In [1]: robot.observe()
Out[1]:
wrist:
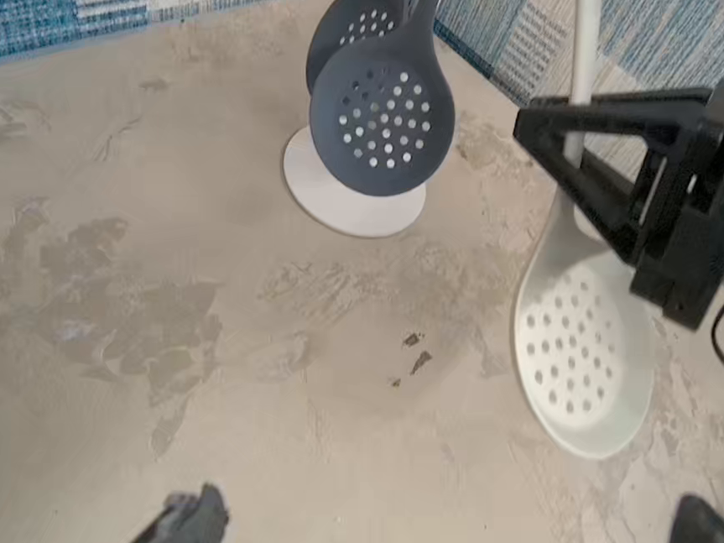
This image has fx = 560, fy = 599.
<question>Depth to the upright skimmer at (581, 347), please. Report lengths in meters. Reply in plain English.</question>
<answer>Looking through the camera, the upright skimmer at (581, 347) is about 0.28 m away.</answer>
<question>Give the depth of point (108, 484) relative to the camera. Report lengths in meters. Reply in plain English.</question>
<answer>The distance between the camera and point (108, 484) comes out to 0.36 m.</answer>
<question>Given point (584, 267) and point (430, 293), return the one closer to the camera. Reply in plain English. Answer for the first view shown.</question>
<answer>Between point (584, 267) and point (430, 293), the one more in the foreground is point (584, 267).</answer>
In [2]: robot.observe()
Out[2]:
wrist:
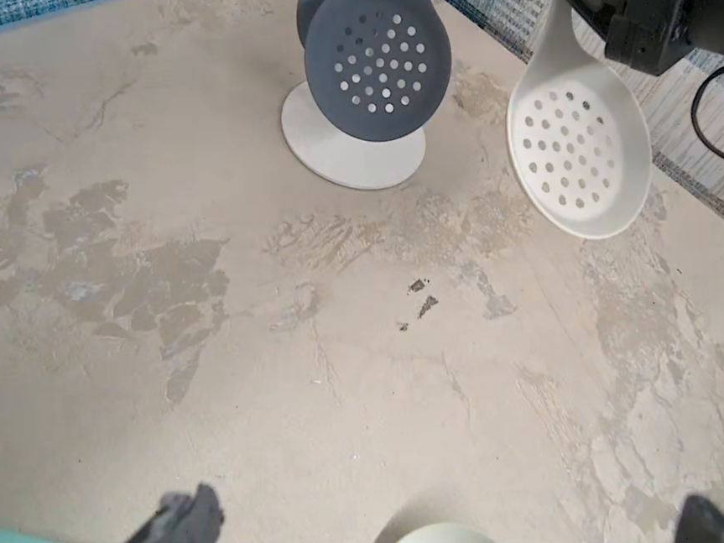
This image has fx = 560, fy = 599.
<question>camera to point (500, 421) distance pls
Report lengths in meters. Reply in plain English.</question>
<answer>Judging by eye, point (500, 421) is 0.42 m from the camera.</answer>
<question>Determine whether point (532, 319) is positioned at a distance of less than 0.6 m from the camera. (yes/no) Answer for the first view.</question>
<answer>Yes.</answer>
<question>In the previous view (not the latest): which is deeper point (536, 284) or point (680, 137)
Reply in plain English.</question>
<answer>For point (536, 284) versus point (680, 137), the deeper object is point (536, 284).</answer>
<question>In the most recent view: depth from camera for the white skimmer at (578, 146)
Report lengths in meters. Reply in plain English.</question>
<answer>The picture puts the white skimmer at (578, 146) at a depth of 0.30 m.</answer>
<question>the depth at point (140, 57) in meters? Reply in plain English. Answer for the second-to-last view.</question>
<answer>Measured from the camera, point (140, 57) is 0.56 m away.</answer>
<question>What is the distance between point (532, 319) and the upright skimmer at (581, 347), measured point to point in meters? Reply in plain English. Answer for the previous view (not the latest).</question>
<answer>Point (532, 319) and the upright skimmer at (581, 347) sit about 0.03 m from each other.</answer>
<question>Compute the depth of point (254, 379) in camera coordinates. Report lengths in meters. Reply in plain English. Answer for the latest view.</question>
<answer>Point (254, 379) lies at roughly 0.40 m from the camera.</answer>
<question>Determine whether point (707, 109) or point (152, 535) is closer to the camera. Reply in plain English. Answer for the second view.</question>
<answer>In the depth comparison of point (707, 109) and point (152, 535), the closer one is point (152, 535).</answer>
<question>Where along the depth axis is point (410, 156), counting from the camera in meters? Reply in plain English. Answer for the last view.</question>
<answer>The estimated depth of point (410, 156) from the camera is 0.54 m.</answer>
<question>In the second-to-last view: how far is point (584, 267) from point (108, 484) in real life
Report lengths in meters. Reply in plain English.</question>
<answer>Point (584, 267) lies at a distance from point (108, 484) of about 0.29 m.</answer>
